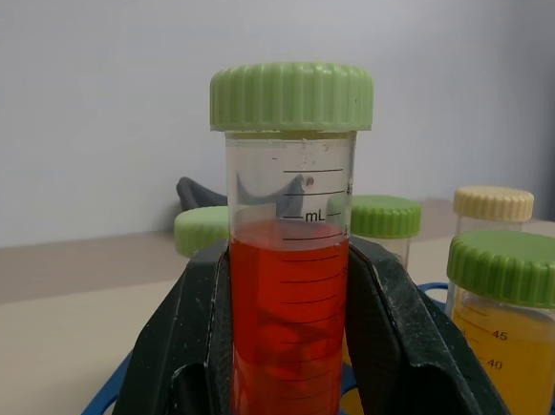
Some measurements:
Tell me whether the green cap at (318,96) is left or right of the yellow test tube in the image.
left

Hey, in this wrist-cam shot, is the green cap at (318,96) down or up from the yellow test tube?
up

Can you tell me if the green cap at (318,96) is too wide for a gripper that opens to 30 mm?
no

